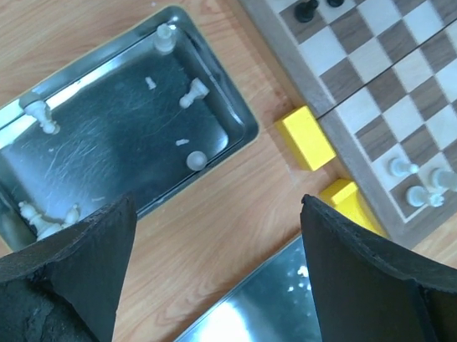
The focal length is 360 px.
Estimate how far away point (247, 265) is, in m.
0.317
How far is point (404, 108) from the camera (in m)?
0.309
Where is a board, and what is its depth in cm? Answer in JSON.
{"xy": [398, 58], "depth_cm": 30.7}
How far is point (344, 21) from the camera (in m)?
0.298
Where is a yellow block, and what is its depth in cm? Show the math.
Pixel: (297, 126)
Edge pixels: (289, 113), (321, 165)
Apparent span = sqrt((321 - 289)^2 + (165 - 113)^2) = 61 px
Real span ≈ 5.1 cm
Depth = focal length * real span / apparent span = 360 * 5.1 / 61 = 30.1 cm
